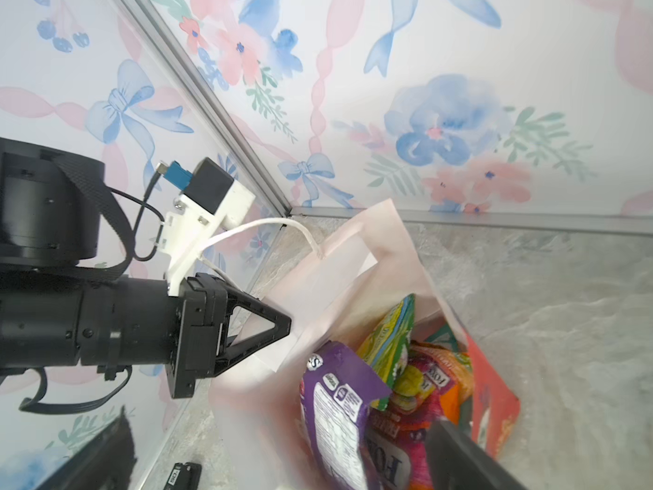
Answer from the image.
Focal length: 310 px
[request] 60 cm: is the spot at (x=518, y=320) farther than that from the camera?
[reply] no
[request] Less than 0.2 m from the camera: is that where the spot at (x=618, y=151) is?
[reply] no
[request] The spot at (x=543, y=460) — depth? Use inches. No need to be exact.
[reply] 13 in
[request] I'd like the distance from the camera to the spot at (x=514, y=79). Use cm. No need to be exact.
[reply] 40 cm
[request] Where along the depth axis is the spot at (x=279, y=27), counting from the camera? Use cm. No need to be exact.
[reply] 45 cm
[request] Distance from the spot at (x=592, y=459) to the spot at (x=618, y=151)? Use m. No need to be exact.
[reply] 0.31 m
